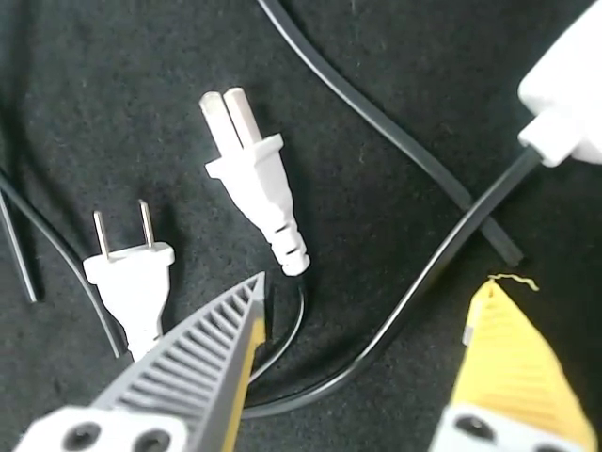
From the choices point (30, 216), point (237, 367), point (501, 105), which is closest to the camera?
point (237, 367)

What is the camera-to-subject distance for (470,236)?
0.381 feet

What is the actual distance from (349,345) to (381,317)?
0.013 m

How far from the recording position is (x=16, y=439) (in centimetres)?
15.5

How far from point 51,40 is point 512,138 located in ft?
0.453

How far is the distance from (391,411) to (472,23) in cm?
11.4

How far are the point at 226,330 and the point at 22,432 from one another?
11.1 cm

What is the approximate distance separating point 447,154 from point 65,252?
121 mm

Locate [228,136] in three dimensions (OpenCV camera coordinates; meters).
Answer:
(-0.016, -0.022, 0.109)

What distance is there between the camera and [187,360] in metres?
0.089

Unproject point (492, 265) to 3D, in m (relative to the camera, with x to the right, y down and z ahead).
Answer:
(0.057, 0.013, 0.122)

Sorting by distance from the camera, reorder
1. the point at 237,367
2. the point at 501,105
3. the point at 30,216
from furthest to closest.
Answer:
the point at 30,216 > the point at 501,105 > the point at 237,367

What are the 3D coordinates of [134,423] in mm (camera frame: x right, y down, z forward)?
(-26, 33, 71)

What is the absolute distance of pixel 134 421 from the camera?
7.1cm

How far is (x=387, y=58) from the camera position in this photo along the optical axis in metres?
0.118

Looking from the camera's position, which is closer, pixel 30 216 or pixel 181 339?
pixel 181 339

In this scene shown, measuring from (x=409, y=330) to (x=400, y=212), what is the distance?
3.6 centimetres

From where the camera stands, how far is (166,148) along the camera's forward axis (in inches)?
5.15

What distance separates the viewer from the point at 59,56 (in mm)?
132

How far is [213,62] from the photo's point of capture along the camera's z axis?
125mm

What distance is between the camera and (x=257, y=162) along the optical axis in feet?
0.361

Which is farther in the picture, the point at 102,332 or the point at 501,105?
the point at 102,332
